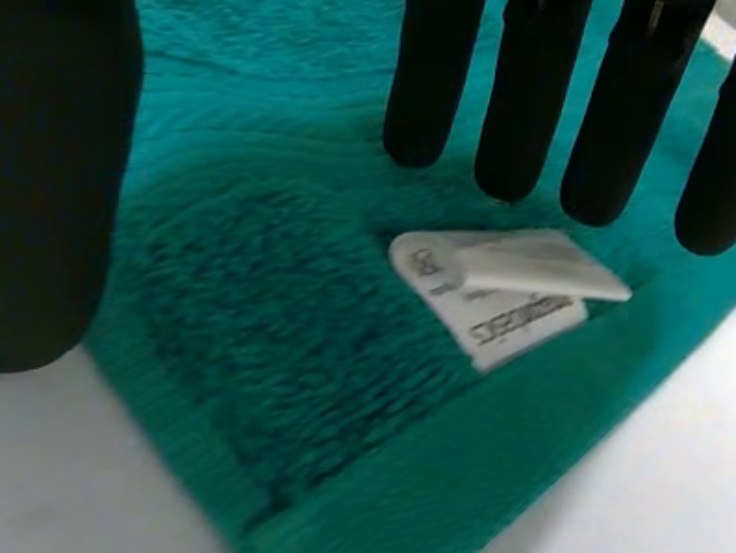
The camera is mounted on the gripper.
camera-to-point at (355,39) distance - 7.6 inches
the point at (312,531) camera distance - 3.9 inches
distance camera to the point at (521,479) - 4.6 inches
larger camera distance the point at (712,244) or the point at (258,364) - The point at (712,244)
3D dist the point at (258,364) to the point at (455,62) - 3.0 inches
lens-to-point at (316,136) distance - 6.1 inches
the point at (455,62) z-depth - 5.9 inches
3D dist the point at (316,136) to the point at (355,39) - 2.0 inches
